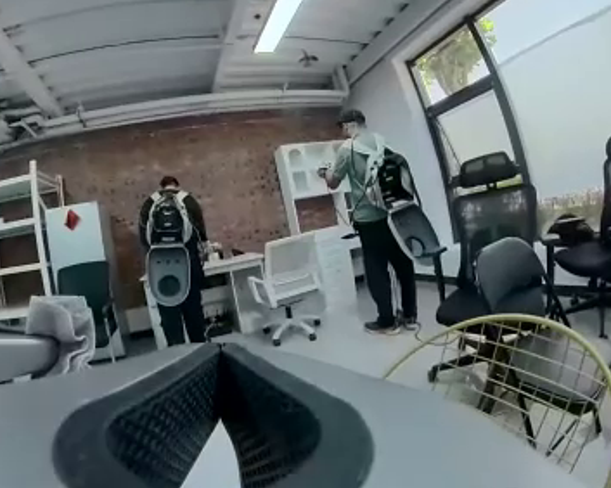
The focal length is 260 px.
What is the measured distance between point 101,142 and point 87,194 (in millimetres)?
622

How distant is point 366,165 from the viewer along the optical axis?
6.056ft

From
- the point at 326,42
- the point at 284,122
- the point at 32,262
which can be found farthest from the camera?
the point at 284,122

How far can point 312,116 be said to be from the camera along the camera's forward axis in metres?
3.35

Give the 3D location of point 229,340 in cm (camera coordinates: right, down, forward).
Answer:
(-65.5, 89.3, 227.8)

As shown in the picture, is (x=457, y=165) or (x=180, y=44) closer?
(x=180, y=44)

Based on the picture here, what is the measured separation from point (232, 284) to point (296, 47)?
2.59 m

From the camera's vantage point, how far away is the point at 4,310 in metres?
1.44

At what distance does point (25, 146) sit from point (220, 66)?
7.970ft

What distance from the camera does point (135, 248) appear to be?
2362 millimetres

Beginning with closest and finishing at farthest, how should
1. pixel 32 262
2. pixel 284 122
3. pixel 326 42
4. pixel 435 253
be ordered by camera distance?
pixel 435 253
pixel 32 262
pixel 326 42
pixel 284 122

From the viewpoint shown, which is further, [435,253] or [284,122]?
[284,122]

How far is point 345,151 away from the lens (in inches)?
75.57

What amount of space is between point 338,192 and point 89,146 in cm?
299.7

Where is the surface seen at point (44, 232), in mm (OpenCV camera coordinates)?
(-2229, -40, 1544)

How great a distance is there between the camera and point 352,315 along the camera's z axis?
2510 mm

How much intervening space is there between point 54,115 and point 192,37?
1.75m

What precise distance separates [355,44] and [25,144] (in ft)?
13.22

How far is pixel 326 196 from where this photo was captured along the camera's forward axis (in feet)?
11.02

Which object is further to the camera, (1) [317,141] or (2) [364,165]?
(1) [317,141]

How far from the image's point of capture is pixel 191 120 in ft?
8.62

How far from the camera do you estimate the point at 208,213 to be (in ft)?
8.99

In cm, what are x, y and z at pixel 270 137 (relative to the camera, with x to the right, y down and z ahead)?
(-38.5, -131.7, 308.5)
